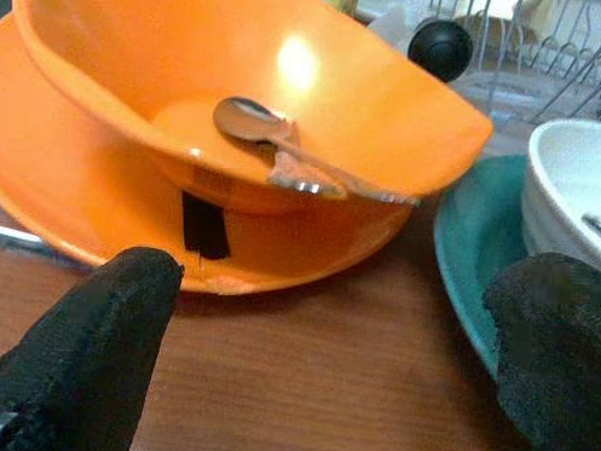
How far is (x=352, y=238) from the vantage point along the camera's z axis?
0.20 meters

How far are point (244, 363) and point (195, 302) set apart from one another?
29 millimetres

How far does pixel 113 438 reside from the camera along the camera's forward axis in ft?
0.23

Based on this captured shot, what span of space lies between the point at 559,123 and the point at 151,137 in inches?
6.93

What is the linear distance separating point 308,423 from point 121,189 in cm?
11.3

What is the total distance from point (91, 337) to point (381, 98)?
21.2 cm

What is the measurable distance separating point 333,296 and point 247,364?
0.155 ft

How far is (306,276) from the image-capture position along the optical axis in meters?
0.18

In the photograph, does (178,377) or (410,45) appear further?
(410,45)

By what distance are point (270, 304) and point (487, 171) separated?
136mm

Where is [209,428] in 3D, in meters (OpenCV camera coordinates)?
(-0.026, 0.058, 0.140)

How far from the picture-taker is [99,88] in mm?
141

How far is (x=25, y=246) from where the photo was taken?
17.0 cm

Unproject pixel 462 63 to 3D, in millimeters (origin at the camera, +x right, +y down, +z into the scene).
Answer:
(115, -115, 346)

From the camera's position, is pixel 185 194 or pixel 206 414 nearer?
pixel 206 414

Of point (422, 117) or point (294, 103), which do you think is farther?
point (294, 103)

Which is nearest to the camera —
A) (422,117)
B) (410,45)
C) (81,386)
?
(81,386)

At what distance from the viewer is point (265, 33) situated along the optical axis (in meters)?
0.27

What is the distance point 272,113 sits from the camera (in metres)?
0.27

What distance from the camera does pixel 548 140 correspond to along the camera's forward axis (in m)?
0.21

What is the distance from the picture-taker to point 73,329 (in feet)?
0.21

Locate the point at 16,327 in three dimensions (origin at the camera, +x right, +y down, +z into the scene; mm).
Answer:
(-87, 31, 148)

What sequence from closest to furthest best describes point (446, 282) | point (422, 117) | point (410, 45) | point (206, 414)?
point (206, 414), point (446, 282), point (422, 117), point (410, 45)
